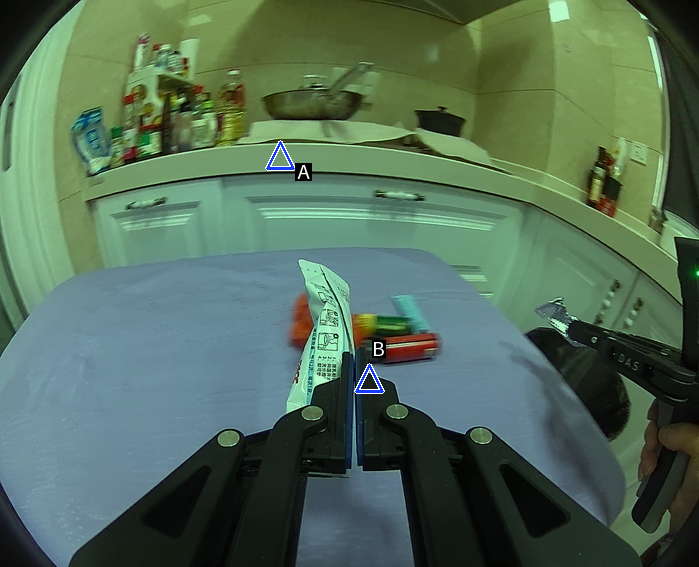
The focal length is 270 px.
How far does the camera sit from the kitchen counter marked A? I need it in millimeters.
468mm
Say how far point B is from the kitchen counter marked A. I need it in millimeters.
504mm
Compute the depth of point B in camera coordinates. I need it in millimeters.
99mm
